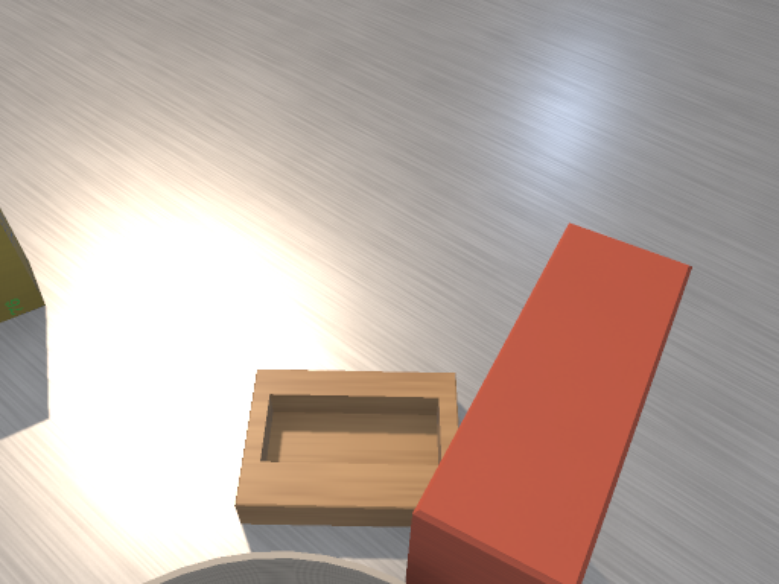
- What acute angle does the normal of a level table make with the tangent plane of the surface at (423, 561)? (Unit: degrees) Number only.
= 0
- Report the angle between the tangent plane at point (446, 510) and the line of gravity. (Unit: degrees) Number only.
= 90
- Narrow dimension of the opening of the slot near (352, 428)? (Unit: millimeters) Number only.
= 27
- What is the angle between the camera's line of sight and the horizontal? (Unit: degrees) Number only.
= 49
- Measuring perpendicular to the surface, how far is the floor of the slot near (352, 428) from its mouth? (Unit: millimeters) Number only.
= 12
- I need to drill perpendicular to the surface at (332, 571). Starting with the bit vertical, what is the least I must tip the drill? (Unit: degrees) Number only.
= 89
